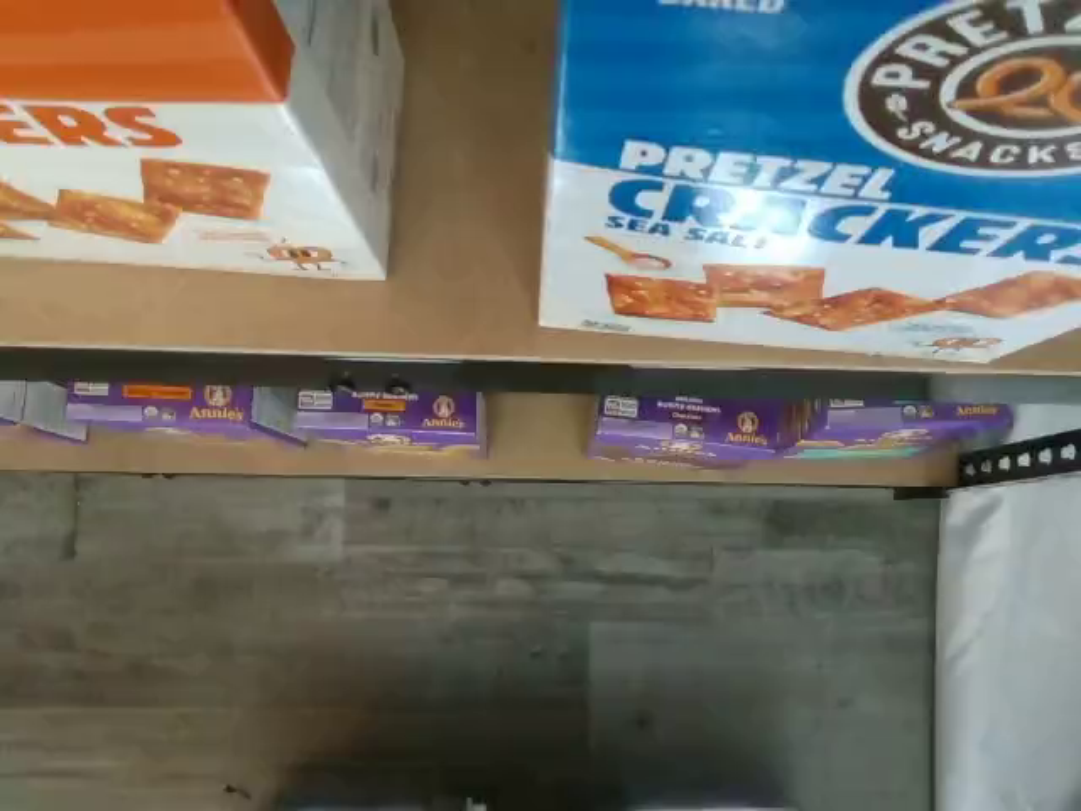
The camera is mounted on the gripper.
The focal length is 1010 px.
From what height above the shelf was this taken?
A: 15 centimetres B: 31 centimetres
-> B
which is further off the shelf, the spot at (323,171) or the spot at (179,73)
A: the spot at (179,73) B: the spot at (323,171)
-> A
